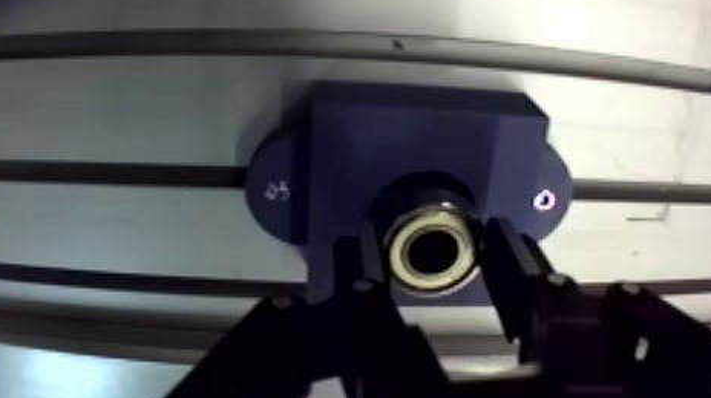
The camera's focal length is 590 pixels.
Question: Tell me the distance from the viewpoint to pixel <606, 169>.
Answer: 0.216 m

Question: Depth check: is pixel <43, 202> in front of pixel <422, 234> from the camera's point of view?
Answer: no

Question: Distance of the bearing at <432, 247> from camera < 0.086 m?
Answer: no

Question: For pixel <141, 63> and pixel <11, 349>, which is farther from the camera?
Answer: pixel <11, 349>

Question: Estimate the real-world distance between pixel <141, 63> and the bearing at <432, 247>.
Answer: 0.114 m

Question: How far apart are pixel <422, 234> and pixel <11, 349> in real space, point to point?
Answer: 0.192 m

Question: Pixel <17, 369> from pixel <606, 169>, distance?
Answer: 0.273 m

